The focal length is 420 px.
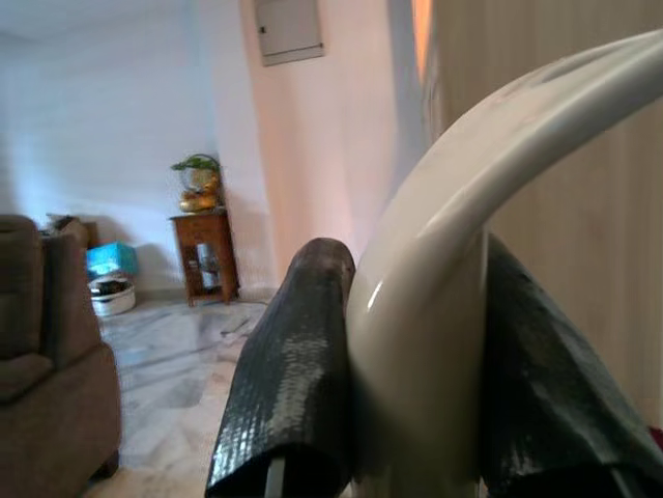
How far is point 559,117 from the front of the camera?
0.084 m

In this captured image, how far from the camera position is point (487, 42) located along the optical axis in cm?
87.6

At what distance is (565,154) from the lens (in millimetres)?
88

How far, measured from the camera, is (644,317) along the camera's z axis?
91.7 centimetres

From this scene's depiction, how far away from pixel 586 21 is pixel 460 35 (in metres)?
0.244

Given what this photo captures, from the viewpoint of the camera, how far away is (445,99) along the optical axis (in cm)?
91.5

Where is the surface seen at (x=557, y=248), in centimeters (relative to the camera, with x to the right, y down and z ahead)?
(49.3, 1.4, 91.8)

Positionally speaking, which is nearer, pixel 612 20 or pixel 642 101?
pixel 642 101

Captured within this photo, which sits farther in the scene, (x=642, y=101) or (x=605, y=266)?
(x=605, y=266)

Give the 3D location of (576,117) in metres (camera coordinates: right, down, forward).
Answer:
(0.048, -0.024, 0.083)

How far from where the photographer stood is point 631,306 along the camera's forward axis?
0.916 meters

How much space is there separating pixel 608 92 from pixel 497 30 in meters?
0.935

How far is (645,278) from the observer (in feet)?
2.941

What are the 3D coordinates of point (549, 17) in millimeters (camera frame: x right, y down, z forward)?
(439, -455, 853)

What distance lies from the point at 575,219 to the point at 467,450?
3.200ft

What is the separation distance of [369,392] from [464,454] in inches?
0.70

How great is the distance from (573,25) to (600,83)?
3.188 ft

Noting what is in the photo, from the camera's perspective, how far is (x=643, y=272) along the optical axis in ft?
2.934

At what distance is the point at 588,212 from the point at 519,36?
0.394m

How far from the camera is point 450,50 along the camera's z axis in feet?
2.915
